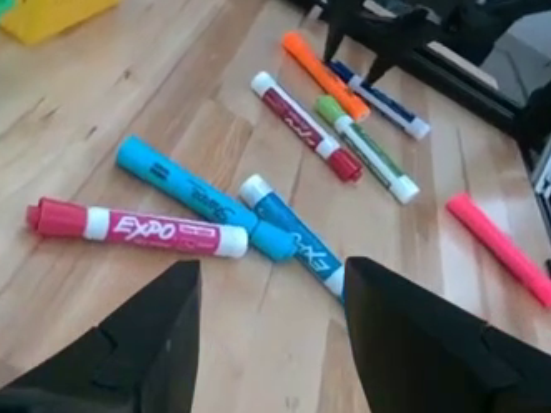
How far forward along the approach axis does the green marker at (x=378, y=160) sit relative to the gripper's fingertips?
34 centimetres more.
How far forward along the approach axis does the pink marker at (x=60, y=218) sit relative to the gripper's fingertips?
15 centimetres more.
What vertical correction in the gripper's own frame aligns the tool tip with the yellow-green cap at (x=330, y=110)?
It's 4 centimetres down in the gripper's frame.
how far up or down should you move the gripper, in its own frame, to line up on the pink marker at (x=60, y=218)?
In the gripper's frame, the vertical correction needed to align with the pink marker at (x=60, y=218) is 5 centimetres down.
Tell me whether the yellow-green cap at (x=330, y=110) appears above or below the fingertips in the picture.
The yellow-green cap at (x=330, y=110) appears above the fingertips in the picture.
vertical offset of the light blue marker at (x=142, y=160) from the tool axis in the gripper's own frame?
The gripper should go 4 centimetres down.
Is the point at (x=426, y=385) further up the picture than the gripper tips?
No.
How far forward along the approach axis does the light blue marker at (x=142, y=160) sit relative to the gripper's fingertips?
21 centimetres more.
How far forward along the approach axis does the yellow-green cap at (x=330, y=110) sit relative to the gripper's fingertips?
38 centimetres more.
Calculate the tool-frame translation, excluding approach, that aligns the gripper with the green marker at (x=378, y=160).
Move the gripper 12 centimetres to the right and 8 centimetres down.
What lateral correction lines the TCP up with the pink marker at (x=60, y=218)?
Roughly 9 centimetres to the left.
